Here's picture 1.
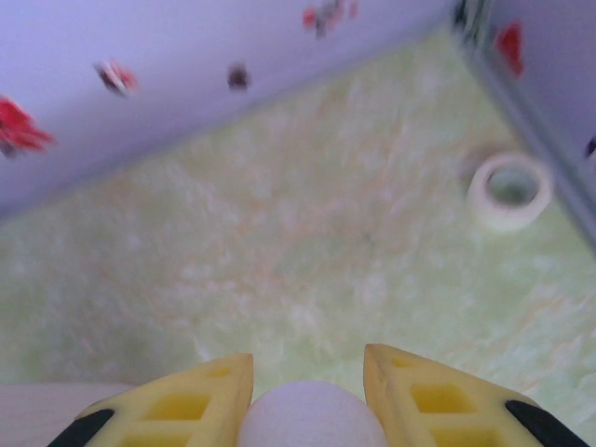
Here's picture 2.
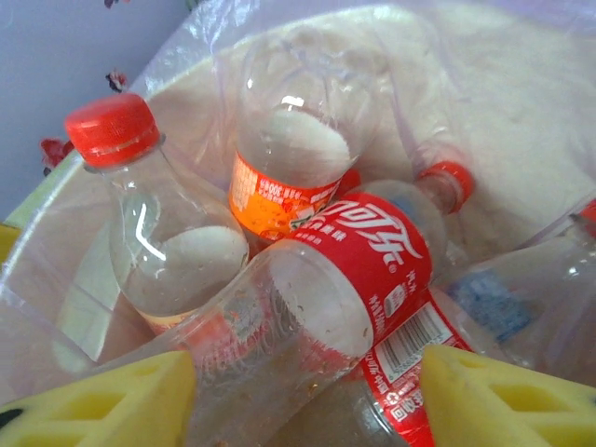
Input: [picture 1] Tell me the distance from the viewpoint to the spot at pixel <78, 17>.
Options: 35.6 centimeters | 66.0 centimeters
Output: 35.6 centimeters
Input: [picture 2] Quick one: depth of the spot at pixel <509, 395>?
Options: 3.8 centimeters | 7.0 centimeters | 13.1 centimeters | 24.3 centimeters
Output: 7.0 centimeters
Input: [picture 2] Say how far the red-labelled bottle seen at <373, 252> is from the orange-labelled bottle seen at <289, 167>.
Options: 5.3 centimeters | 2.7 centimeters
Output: 5.3 centimeters
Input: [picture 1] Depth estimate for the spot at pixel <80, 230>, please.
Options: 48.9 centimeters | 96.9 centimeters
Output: 48.9 centimeters
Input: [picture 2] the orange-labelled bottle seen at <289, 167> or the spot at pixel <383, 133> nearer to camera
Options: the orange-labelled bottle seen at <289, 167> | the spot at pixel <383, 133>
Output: the orange-labelled bottle seen at <289, 167>
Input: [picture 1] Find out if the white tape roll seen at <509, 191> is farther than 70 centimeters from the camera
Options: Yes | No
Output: No
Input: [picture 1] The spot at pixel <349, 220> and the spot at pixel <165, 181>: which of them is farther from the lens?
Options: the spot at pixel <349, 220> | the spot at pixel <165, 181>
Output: the spot at pixel <165, 181>
